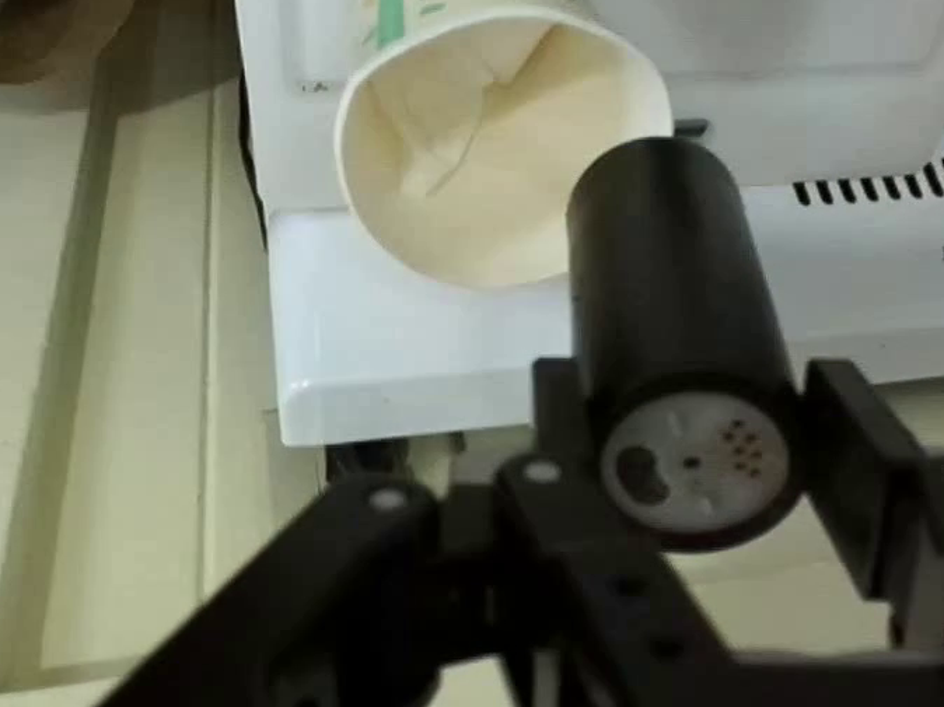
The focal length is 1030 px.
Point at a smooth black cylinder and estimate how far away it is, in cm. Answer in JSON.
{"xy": [677, 325], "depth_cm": 16.1}
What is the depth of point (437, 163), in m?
0.318
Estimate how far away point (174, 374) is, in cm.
47.2
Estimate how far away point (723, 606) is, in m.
0.362
